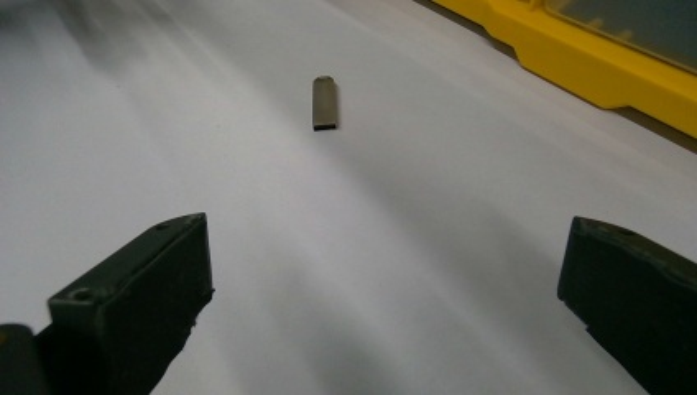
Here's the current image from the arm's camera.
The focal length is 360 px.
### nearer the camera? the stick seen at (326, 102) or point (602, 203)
Point (602, 203) is in front.

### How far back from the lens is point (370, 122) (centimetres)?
That's 18.7 cm.

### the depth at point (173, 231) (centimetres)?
It's about 7.2 cm away.

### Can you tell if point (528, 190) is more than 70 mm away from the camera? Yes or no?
Yes.

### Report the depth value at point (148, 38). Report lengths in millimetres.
Somewhere near 249 mm.

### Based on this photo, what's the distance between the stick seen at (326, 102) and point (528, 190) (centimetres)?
Best guess: 10.9 cm.

